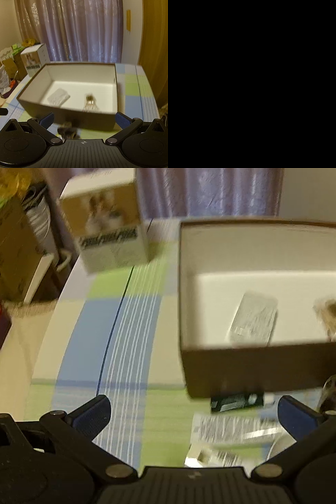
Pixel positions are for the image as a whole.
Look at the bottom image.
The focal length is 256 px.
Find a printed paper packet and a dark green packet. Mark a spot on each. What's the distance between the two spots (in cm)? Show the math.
Printed paper packet: at (230, 427), depth ≈ 30.0 cm
Dark green packet: at (235, 400), depth ≈ 31.4 cm
Difference in the image plane ≈ 3.2 cm
Depth difference = 31.4 - 30.0 = 1.4 cm
Distance = √(difference in the image plane² + depth difference²) = √(3.2² + 1.4²) = 3.5 cm
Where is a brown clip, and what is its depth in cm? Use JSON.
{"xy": [333, 316], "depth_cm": 36.4}
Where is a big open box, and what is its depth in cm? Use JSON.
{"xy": [295, 357], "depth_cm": 24.7}
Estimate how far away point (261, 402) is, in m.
0.309
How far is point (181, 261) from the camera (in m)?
0.320
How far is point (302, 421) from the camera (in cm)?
10.3
